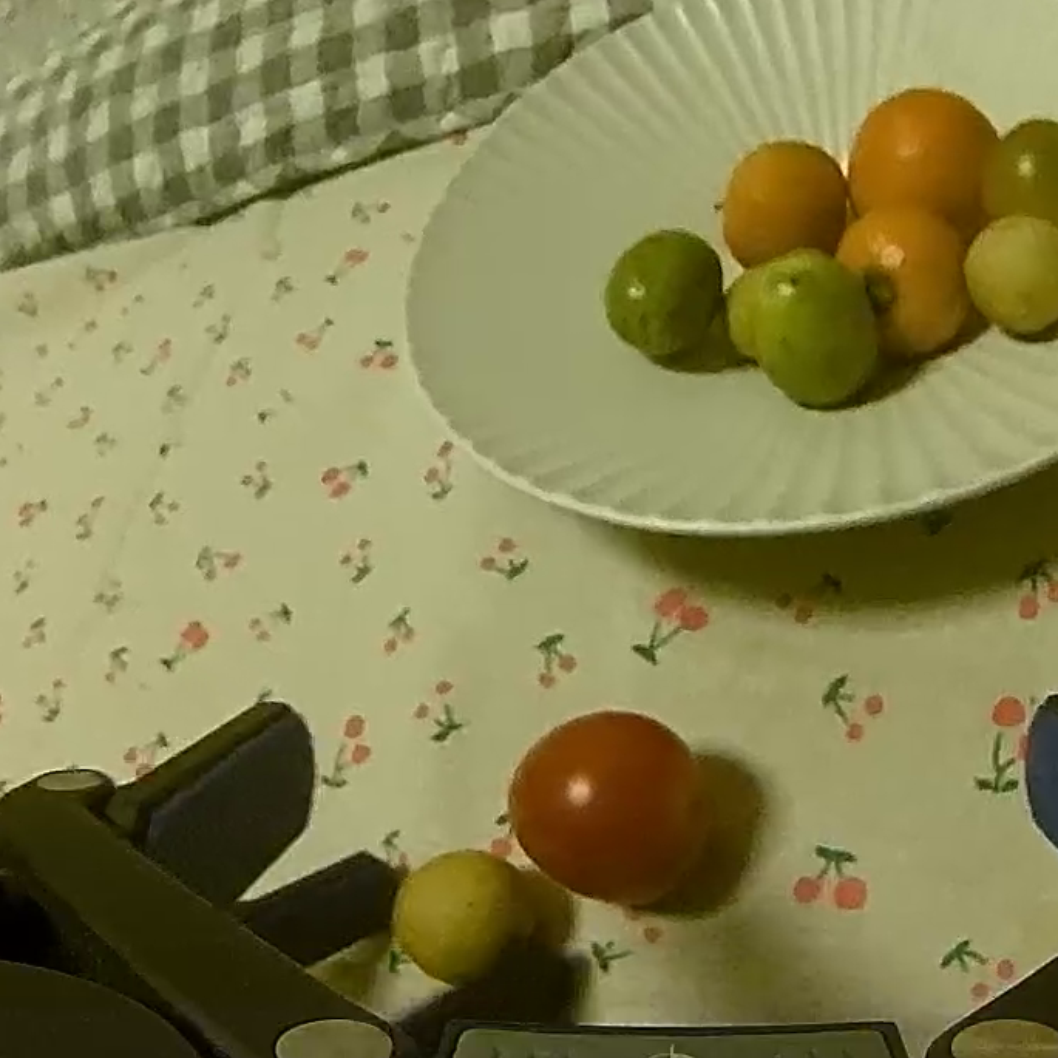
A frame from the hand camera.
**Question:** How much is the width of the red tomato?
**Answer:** Around 1.4 inches.

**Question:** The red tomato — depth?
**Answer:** Around 7.8 inches.

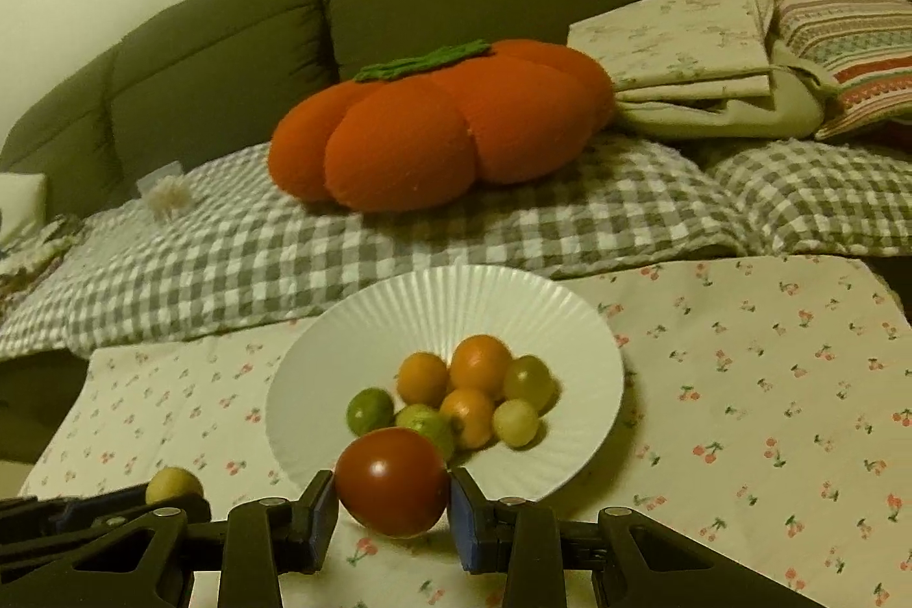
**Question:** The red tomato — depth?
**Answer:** Around 5.0 inches.

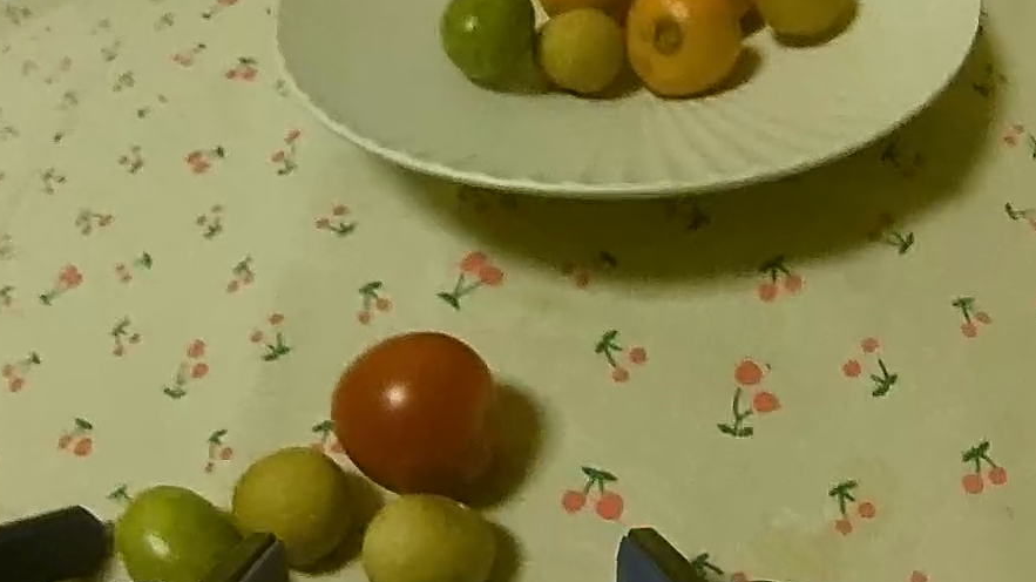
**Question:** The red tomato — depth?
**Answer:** Around 7.2 inches.

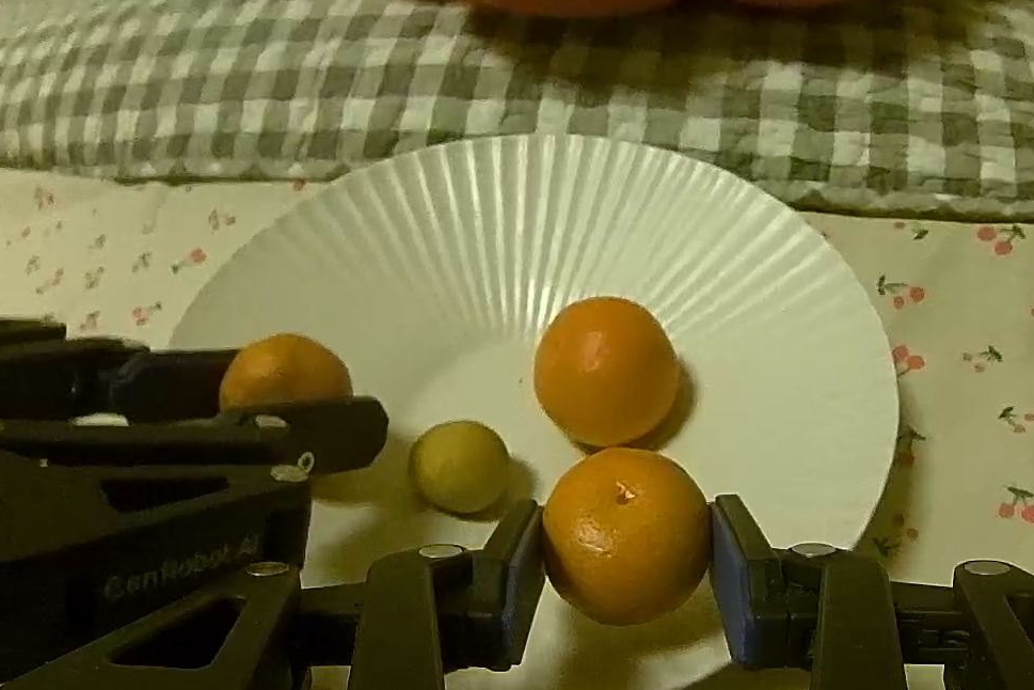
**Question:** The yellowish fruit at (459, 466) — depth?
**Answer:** Around 8.3 inches.

